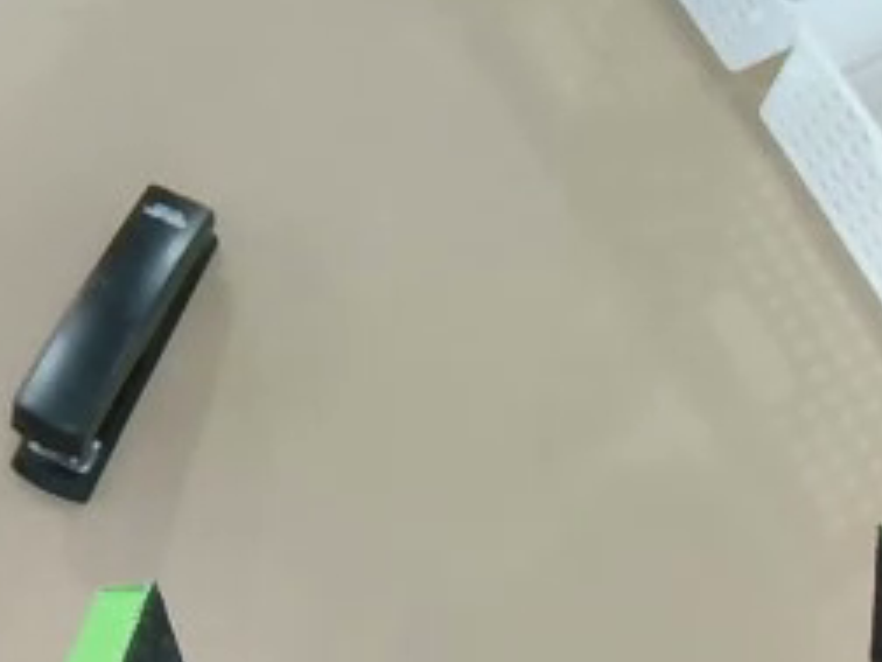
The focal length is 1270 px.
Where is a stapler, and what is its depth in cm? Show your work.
Position in the image: (120, 345)
Endpoints: (32, 484), (179, 197)
Span in the image = √((179 − 32)² + (484 − 197)²) = 322 px
Actual span ≈ 12.0 cm
Depth = focal length × actual span / span in the image = 1270 × 12.0 / 322 = 47.3 cm
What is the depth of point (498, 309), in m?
0.52
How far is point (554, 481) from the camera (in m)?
0.49
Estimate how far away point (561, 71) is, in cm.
57.1
